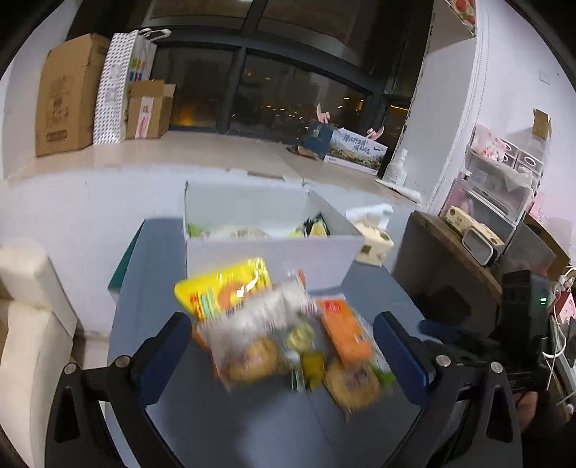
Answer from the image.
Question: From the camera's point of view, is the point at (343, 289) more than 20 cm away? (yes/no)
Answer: Yes.

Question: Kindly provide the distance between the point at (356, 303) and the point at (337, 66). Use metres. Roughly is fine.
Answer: 1.04 m.

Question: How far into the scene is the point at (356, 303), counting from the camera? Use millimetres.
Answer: 398 mm.

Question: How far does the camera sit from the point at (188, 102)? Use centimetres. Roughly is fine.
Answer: 73 cm.

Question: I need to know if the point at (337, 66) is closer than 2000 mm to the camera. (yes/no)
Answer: Yes.

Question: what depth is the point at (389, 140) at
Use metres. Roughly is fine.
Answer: 0.91 m.

